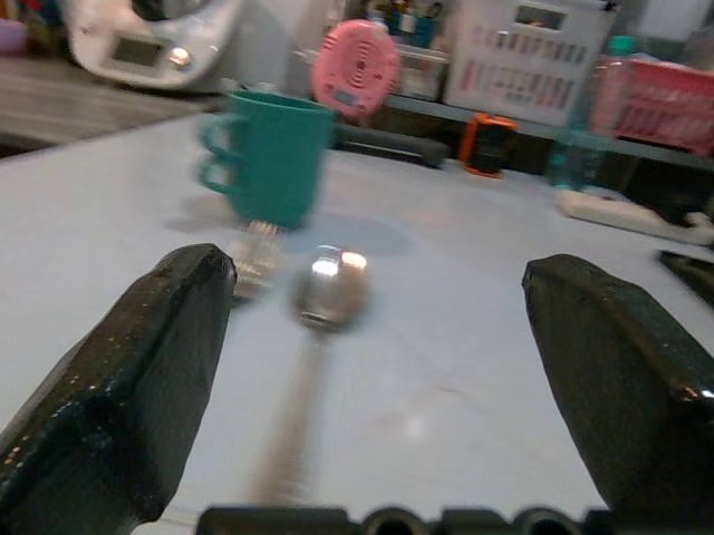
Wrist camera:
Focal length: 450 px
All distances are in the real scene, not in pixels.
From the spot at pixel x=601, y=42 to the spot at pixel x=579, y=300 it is 81 cm.
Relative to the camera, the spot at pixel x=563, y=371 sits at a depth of 9 cm.
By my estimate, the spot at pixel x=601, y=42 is 72 cm from the camera.
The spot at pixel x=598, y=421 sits 7 cm from the camera.
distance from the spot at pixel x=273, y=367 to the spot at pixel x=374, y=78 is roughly 63 cm
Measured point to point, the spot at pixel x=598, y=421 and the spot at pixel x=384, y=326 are 18 cm apart.
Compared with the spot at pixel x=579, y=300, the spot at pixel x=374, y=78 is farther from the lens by 65 cm.
